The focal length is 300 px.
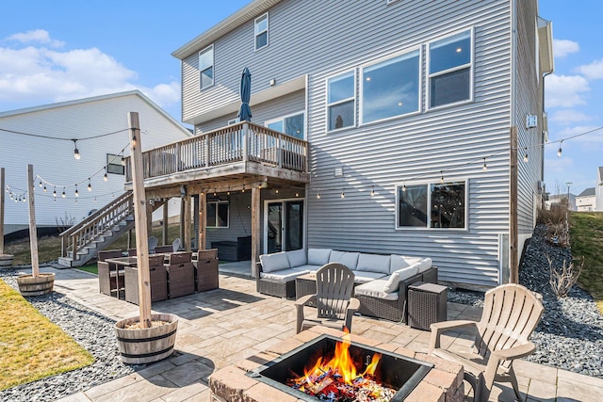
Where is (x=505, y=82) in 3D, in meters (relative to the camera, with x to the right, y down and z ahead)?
(3.95, -2.30, 5.86)

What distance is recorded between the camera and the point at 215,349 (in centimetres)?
371

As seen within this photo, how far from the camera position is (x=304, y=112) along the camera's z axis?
31.3ft

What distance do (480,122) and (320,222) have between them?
4.61 meters

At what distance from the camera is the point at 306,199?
9.09 metres

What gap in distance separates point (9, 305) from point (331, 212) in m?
7.10

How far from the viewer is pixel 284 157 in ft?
27.2

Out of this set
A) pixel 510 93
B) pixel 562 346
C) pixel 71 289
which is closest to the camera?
pixel 562 346

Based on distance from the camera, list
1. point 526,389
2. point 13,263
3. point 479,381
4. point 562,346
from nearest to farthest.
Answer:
1. point 479,381
2. point 526,389
3. point 562,346
4. point 13,263

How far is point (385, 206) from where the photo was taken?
7.46 metres

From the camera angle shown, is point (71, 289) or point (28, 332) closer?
point (28, 332)

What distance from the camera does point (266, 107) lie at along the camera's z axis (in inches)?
430

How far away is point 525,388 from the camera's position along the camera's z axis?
2.88 metres

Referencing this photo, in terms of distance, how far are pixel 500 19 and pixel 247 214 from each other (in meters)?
9.35

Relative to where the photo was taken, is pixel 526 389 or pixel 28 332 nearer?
pixel 526 389

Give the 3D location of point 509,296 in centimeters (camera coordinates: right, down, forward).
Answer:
(202, 92, 294)

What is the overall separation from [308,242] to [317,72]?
4968 millimetres

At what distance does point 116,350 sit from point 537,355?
16.6 ft

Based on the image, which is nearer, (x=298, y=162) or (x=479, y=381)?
(x=479, y=381)

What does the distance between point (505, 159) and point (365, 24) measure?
15.7 ft

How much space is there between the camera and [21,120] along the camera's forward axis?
13.7 meters

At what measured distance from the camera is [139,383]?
2.96m

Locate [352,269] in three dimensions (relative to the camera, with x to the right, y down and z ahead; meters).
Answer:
(1.11, 1.49, 6.56)
